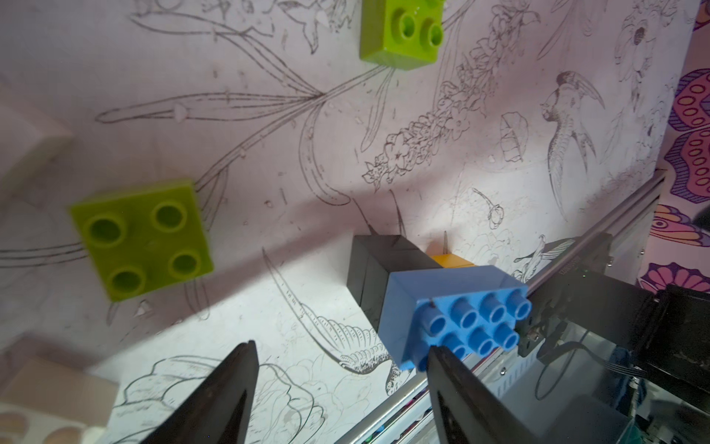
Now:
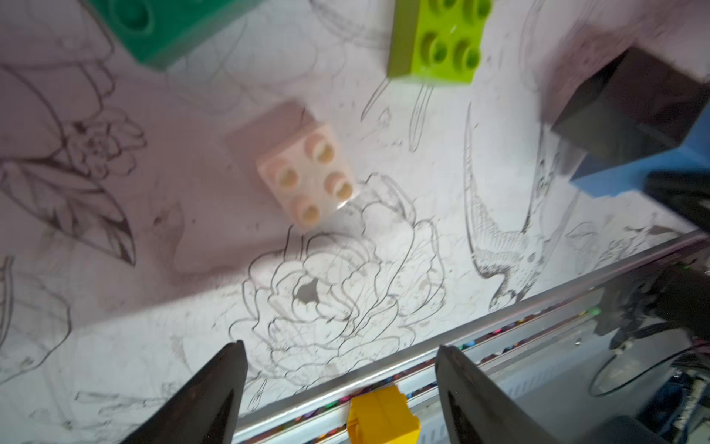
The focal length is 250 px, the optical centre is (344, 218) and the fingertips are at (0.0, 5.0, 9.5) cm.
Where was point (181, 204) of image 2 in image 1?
out of view
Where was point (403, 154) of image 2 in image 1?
[191, 328]
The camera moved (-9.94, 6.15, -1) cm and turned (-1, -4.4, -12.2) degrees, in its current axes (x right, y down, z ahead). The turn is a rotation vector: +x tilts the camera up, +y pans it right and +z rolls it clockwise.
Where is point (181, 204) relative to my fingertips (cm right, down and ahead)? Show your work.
In image 1: out of view, so can't triangulate
Depth by eye ≈ 10.3 cm
Right of the camera = (x − centre x) × depth / focal length = (181 − 344) × 10.3 / 250 = -6.7 cm
Down from the camera = (y − centre y) × depth / focal length = (204 − 218) × 10.3 / 250 = -0.6 cm
From the fingertips = (right, down, depth) − fingertips = (-6.7, -0.6, 10.3) − (0.0, 5.0, 9.5) = (-6.7, -5.6, 0.8) cm
If I closed now, would that point be between the fingertips? no
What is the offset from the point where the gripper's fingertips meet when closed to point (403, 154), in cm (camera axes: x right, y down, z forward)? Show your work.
In image 1: (191, 328)
Lens distortion: small
Corrected for the turn = (191, 328) rotated by (1, 4.4, 12.2) degrees = (199, 287)
Disparity in x = 199 − 403 = -204 px
Pixels from centre = 199 − 344 = -145 px
Depth = (focal length × move right − pixels from centre × move ahead) / disparity = (250 × (-9.94) − (-145) × (-1)) / (-204) = (-2485 − 145) / (-204) = -2630 / (-204) = 12.9 cm
Right of the camera ≈ 3.0 cm
Down from the camera ≈ -3.1 cm
From the fingertips = (right, down, depth) − fingertips = (3.0, -3.1, 12.9) − (0.0, 5.0, 9.5) = (3.0, -8.1, 3.4) cm
If I closed now, would that point be between the fingertips? no
